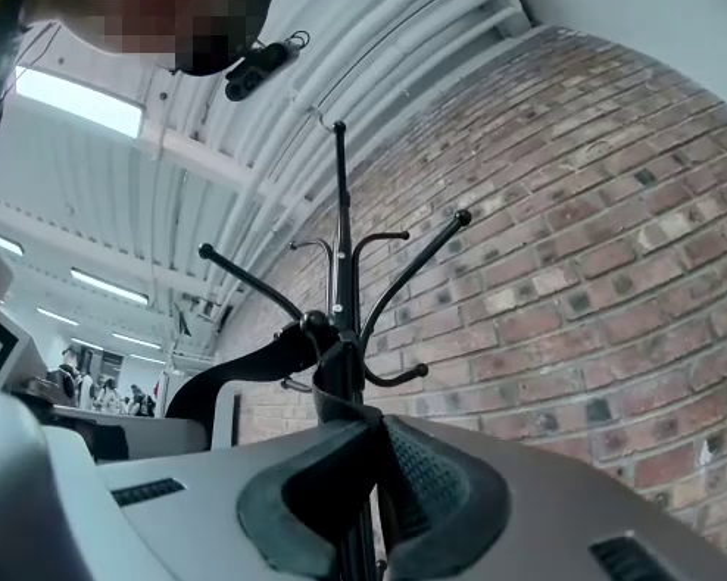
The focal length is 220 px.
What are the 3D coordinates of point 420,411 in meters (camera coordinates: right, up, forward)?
(0.124, -0.269, 0.447)

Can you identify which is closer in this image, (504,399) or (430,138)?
(504,399)

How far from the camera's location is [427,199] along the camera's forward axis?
662 millimetres

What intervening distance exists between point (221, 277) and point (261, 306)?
80.1cm

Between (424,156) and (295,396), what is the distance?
1101mm

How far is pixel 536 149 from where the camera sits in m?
0.419

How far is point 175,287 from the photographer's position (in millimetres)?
2599

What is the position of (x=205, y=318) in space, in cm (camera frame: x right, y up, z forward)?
(-232.6, -38.5, 291.1)

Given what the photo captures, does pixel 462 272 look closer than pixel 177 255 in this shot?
Yes

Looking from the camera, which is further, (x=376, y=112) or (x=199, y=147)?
(x=199, y=147)

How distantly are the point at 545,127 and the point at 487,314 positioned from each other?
1.755ft

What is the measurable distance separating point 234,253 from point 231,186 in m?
0.617

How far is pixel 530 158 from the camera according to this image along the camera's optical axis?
1.399 feet

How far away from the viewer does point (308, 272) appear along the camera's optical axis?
117.7cm

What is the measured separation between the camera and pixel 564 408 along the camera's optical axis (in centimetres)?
24.9

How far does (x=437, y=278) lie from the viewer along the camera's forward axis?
1.752 feet

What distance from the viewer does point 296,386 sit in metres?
0.293
